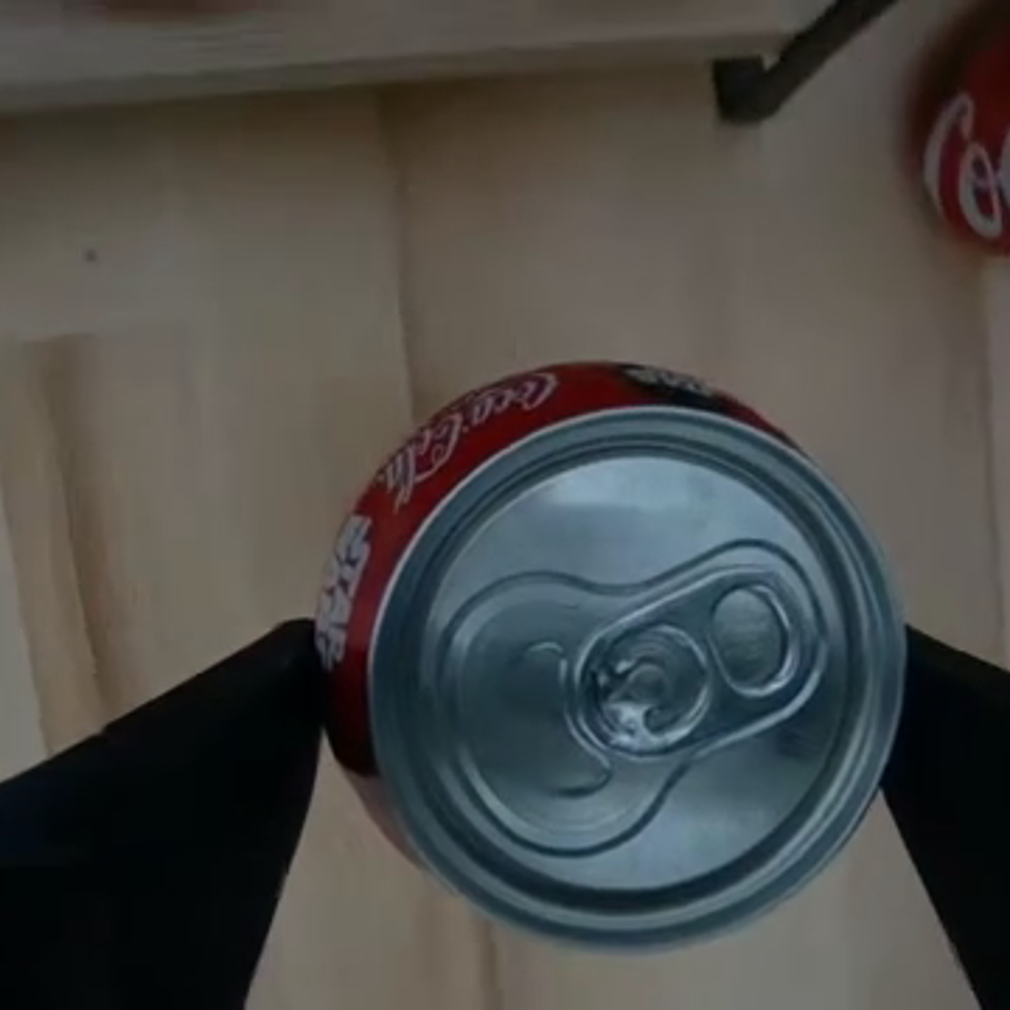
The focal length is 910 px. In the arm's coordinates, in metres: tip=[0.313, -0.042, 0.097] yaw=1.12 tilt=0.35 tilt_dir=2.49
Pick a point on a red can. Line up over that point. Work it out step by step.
Red can: pixel (627, 660)
Where the gripper would land: (601, 672)
Gap right in the picture ≈ 0.000 m
Gap up in the picture ≈ 0.004 m
Picture right, in the arm's axes = (cos(yaw), sin(yaw)) = (cos(1.12), sin(1.12)) = (0.436, 0.900)
Picture up, in the arm's axes = (-sin(yaw), cos(yaw)) = (-0.900, 0.436)
Move = gap right × picture right + gap up × picture up = 0.000 × (0.436, 0.900) + 0.004 × (-0.900, 0.436) = (-0.004, 0.002) m
New position = tip + move = (0.313, -0.042) + (-0.004, 0.002) = (0.309, -0.040) m
Length of the move = √((-0.004)² + 0.002²) = 0.004 m
Already lined up (within 0.02 m)? 0.004 < 0.02, so yes
